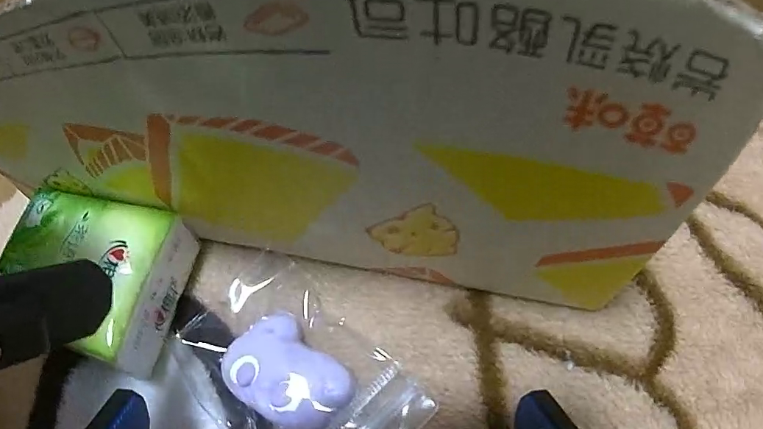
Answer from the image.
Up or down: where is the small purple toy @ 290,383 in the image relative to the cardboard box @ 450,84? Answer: Down.
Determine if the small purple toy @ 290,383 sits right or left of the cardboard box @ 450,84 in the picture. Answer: Left.
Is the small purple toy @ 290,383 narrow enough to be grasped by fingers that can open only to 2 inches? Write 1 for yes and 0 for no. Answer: 1
